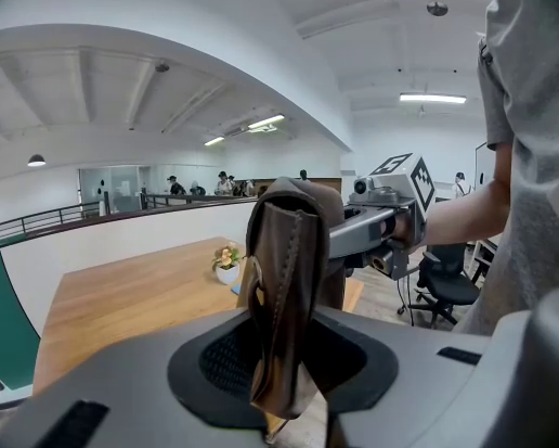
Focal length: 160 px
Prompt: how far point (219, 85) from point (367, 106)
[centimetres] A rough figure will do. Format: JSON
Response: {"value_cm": 346}

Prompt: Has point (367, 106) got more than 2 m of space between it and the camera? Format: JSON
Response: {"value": true}

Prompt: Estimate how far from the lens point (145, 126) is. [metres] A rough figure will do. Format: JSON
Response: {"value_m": 4.16}

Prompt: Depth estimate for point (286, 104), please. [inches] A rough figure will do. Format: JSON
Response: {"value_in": 68}

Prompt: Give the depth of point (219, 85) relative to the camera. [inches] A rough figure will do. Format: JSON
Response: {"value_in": 110}

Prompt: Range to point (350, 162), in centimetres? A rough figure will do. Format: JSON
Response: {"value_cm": 381}

